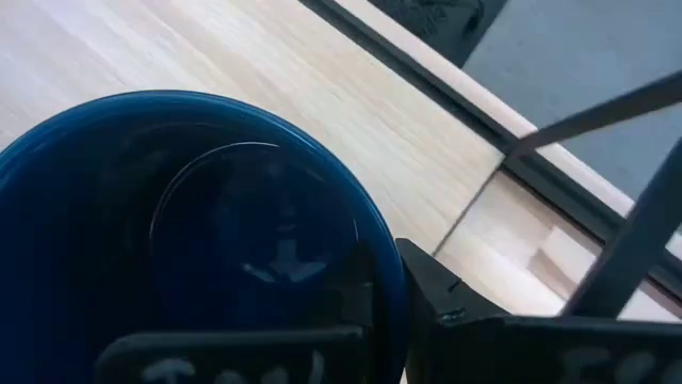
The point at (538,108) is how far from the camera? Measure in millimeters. 1174 millimeters
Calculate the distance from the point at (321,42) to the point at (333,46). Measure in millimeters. 8 millimeters
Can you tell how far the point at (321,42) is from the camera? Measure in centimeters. 23.3 centimeters
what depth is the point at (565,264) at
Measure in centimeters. 26.6 centimeters
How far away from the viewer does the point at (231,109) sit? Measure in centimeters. 8.0 centimeters
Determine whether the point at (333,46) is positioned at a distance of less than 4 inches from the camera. Nope
